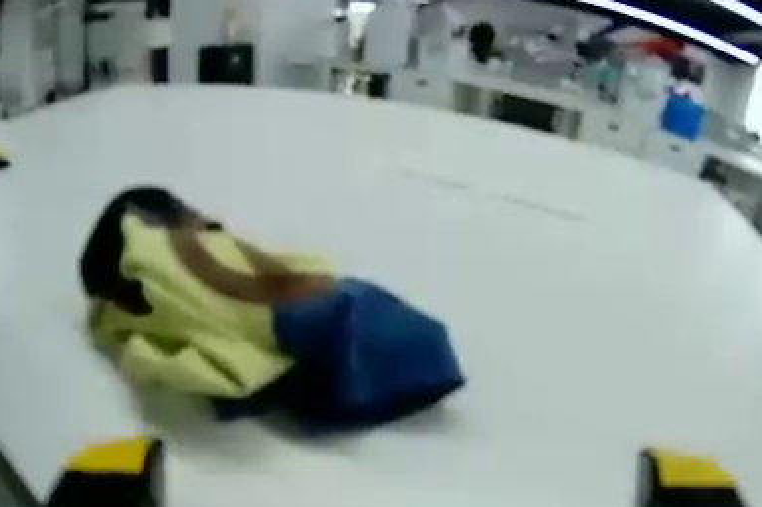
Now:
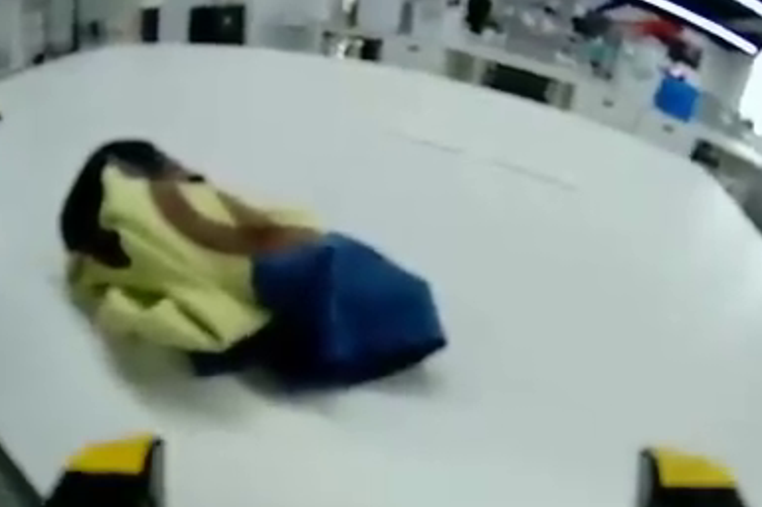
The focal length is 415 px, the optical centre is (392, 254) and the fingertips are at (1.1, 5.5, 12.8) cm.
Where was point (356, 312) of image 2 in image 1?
[376, 358]
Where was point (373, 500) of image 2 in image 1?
out of view
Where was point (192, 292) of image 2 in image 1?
[215, 339]
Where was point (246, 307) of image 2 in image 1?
[268, 355]
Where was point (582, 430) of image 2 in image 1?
[596, 458]
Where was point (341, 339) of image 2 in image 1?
[362, 386]
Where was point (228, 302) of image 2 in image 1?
[250, 349]
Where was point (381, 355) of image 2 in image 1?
[400, 397]
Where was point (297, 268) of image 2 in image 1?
[318, 317]
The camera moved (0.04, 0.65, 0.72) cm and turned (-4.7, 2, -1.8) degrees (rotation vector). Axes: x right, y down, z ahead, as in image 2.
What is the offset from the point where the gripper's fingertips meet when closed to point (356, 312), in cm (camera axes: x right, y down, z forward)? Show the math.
In image 1: (376, 358)
Lens distortion: small
Without the rotation = (376, 358) rotated by (4.7, -2, 1.8) degrees = (359, 322)
Shift in y = 322 - 312 = 10 px
Pixels from centre = 322 - 254 = 68 px
Depth = (focal length * move down - pixels from centre * move ahead) / shift = (415 * 0.65 - 68 * 0.72) / 10 = (269.75 - 48.96) / 10 = 220.79 / 10 = 22.1 cm
Right of the camera = (x - centre x) * depth / focal length = (356 - 392) * 22.1 / 415 = -1.9 cm
Down from the camera = (y - centre y) * depth / focal length = (312 - 254) * 22.1 / 415 = 3.1 cm
From the fingertips = (right, down, depth) - fingertips = (-1.9, 3.1, 22.1) - (1.1, 5.5, 12.8) = (-3.0, -2.4, 9.3) cm
Between the fingers? no
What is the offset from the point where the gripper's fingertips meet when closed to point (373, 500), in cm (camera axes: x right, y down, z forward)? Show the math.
In image 1: out of view, so can't triangulate
Depth ≈ 16.8 cm
Right of the camera ≈ -0.9 cm
Down from the camera ≈ 11.3 cm
From the fingertips = (right, down, depth) - fingertips = (-0.9, 11.3, 16.8) - (1.1, 5.5, 12.8) = (-2.0, 5.8, 4.0) cm
Between the fingers? no
